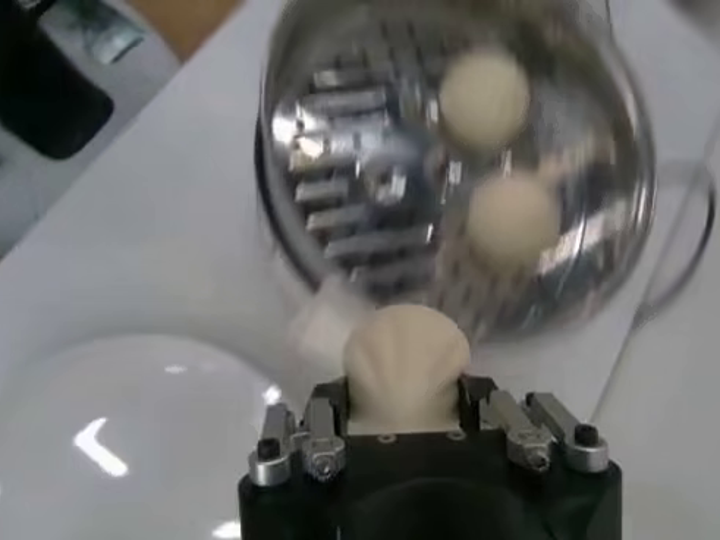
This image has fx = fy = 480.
Quick one: the spot at pixel (222, 241) or the spot at pixel (305, 140), which is farther out from the camera? spot at pixel (222, 241)
Estimate the camera's range to the spot at pixel (233, 451). Use millimetres. No need to be exact. Leave out the unit. 450
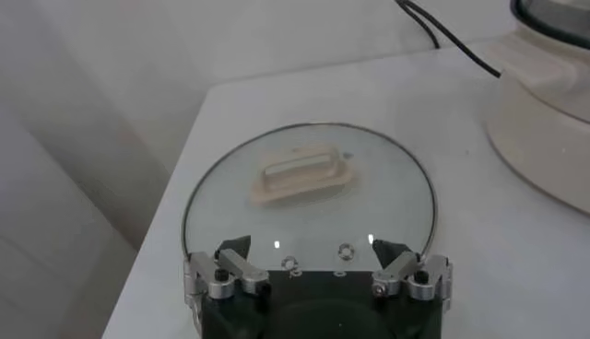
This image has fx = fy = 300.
Quick one: the spot at pixel (335, 307) or the spot at pixel (35, 154), which is farther out from the camera? spot at pixel (35, 154)
Estimate the camera's range to the spot at pixel (532, 169). Use millimetres. No need to be exact. Leave out the unit. 302
